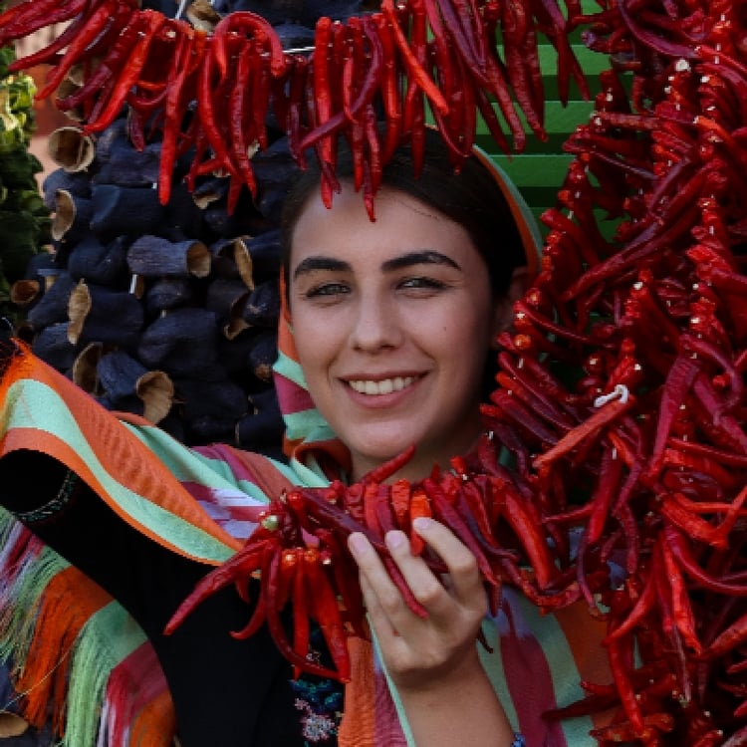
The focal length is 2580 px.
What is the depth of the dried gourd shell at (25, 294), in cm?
482.4
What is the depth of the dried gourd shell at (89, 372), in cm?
431.6
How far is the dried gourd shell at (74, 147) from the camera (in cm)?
441.0
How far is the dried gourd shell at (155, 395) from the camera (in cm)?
423.4
